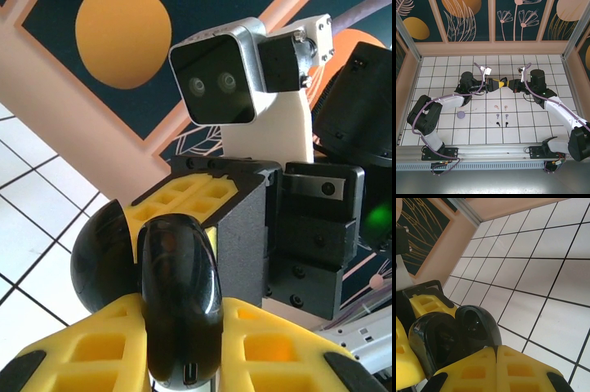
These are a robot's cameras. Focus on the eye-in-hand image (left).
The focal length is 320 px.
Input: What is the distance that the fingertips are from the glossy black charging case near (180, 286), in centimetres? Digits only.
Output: 2.2
